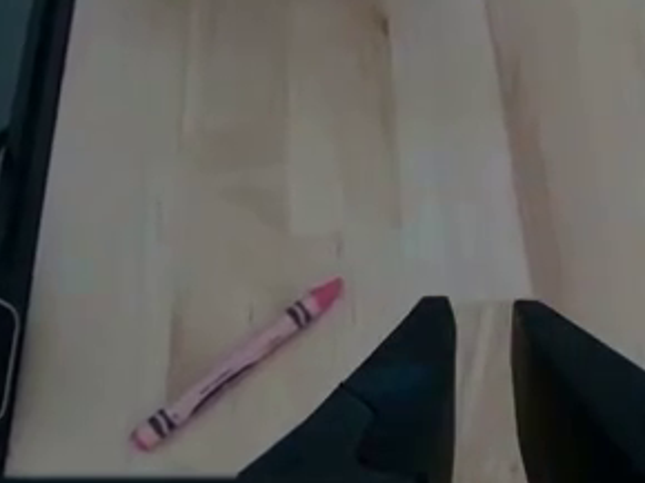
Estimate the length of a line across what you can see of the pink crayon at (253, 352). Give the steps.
Physical size ≈ 9.2 cm
Endpoints: (137, 444), (341, 283)
Apparent size = √((341 - 137)² + (444 - 283)²) = 260 px
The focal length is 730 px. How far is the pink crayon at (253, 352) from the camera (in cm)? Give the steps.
Depth = focal length × physical size / apparent size = 730 × 9.2 / 260 = 25.8 cm
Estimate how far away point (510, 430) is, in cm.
25.7
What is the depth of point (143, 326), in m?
0.28
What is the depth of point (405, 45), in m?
0.33
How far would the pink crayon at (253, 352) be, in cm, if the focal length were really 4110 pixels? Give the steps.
Depth = focal length × physical size / apparent size = 4110 × 9.2 / 260 = 145.4 cm
